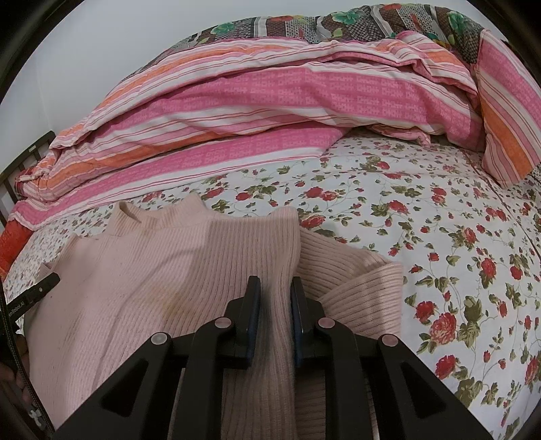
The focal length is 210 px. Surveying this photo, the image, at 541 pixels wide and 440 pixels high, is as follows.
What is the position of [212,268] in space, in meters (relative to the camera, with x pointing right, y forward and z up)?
(-0.044, 0.142, -0.027)

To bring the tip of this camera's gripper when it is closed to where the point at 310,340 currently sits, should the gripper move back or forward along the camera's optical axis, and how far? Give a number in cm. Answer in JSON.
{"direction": "back", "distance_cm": 5.8}

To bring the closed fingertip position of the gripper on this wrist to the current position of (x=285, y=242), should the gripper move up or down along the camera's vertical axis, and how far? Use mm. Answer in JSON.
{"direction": "up", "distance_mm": 28}

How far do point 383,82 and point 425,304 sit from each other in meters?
0.301

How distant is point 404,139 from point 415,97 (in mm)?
81

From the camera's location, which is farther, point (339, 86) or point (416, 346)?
point (339, 86)

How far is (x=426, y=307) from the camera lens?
3.75 inches

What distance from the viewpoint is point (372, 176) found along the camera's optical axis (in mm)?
213

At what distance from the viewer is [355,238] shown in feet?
0.503

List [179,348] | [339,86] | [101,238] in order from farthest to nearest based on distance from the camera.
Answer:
[339,86]
[101,238]
[179,348]

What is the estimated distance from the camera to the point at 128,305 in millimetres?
119

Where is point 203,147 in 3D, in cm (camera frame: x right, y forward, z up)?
(-12.1, 32.0, 14.1)

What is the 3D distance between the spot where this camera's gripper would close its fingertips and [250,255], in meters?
0.031

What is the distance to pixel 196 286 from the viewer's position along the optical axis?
0.131m

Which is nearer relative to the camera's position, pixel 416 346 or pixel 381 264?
pixel 416 346

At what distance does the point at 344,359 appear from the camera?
2.22 inches

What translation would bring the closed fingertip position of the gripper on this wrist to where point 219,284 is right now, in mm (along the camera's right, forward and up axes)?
(-37, 2, 1)

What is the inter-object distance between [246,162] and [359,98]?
19.4 centimetres

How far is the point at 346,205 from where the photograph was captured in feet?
0.607

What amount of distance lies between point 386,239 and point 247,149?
0.766ft

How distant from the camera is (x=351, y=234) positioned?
0.515 ft

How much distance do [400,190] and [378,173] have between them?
0.127 ft

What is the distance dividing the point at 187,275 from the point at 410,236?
17.5 cm

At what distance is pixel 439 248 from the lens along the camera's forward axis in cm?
12.6

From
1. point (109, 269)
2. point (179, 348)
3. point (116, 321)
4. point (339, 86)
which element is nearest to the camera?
point (179, 348)

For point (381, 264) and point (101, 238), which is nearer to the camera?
point (381, 264)

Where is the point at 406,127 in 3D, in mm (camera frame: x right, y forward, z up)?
(217, 261, 169)
